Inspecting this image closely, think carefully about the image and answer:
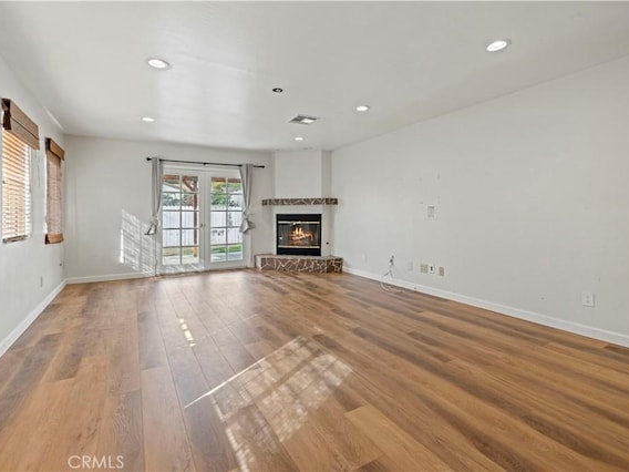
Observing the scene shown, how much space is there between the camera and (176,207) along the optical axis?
20.2ft

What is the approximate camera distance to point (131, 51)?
263 cm

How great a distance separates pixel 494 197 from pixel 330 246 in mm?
3473

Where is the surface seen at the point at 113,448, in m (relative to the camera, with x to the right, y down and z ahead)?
(-0.95, 1.00, 1.52)

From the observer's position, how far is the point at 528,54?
276 cm

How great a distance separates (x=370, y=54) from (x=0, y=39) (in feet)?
9.37

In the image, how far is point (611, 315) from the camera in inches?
115

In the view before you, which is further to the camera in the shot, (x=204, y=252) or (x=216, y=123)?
(x=204, y=252)

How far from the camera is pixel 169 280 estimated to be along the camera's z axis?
5519mm

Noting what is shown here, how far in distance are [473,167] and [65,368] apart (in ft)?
14.7

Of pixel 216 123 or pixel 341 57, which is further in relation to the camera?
pixel 216 123

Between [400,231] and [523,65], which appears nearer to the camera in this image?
[523,65]

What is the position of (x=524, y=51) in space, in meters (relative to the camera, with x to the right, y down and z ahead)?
(1.71, -1.51, 2.70)

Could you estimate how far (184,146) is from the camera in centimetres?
612

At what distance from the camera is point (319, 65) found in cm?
293

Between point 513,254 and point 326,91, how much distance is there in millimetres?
2707

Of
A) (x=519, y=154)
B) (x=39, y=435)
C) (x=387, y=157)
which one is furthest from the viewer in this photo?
(x=387, y=157)

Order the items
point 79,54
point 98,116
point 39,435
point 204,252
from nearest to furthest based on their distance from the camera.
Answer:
point 39,435
point 79,54
point 98,116
point 204,252

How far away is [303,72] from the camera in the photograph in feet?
10.0

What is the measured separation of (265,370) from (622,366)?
2634 millimetres

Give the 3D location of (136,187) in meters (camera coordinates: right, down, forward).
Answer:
(-3.16, -0.85, 5.73)

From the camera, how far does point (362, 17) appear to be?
2.22m

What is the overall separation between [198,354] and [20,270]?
81.4 inches
